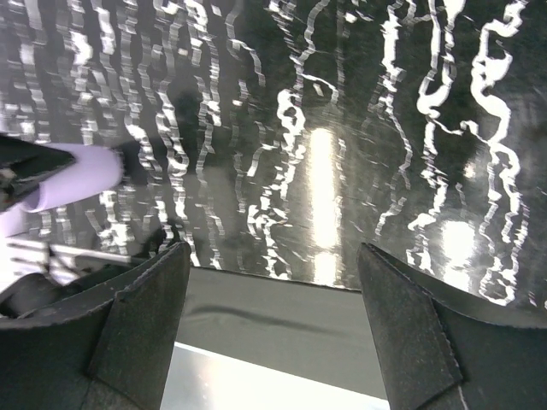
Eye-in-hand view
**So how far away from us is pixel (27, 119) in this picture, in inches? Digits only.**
20.7

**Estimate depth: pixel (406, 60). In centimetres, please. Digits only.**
27.7

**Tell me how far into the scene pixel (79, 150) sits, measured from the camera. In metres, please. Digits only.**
0.408

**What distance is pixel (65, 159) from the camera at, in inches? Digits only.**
14.8

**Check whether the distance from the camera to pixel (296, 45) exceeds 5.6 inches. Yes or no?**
yes

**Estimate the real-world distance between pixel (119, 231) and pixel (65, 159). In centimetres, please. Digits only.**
14.4

